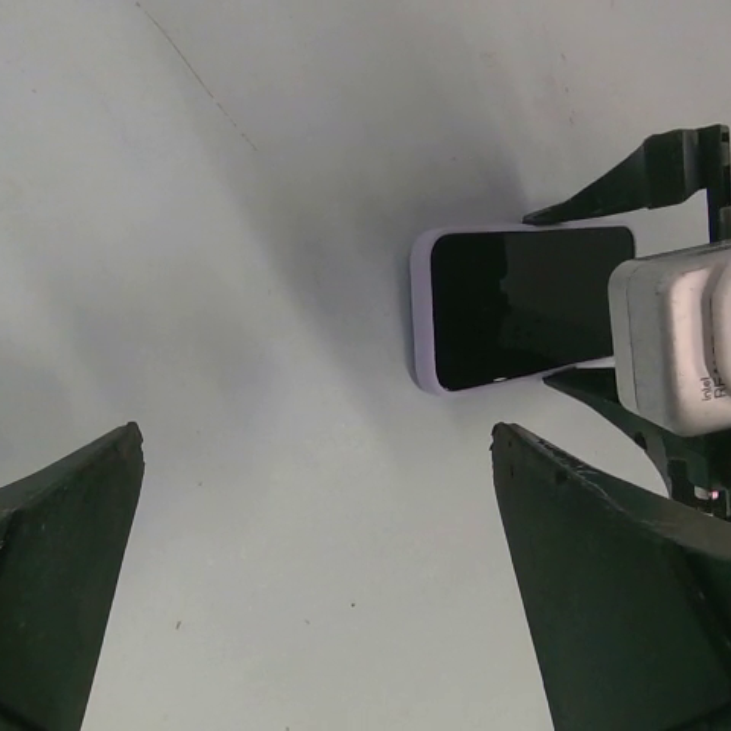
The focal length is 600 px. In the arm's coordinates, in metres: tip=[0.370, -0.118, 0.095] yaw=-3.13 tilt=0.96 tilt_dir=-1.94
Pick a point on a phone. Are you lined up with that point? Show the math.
Phone: at (507, 297)
Spot straight below the gripper: (212, 414)
Offset right in the image ≈ 0.141 m
Offset up in the image ≈ 0.049 m
Image right, in the arm's axes = (cos(yaw), sin(yaw)) = (cos(-3.13), sin(-3.13)) = (-1.000, -0.012)
Image up, in the arm's axes = (-sin(yaw), cos(yaw)) = (0.012, -1.000)
Move = offset right * image right + offset up * image up = 0.141 * (-1.000, -0.012) + 0.049 * (0.012, -1.000) = (-0.140, -0.051) m
Goal = tip + move = (0.370, -0.118) + (-0.140, -0.051) = (0.230, -0.169) m
Distance to move = sqrt((-0.140)^2 + (-0.051)^2) = 0.149 m
Lined up (within 0.02 m)? 0.149 >= 0.02, so no
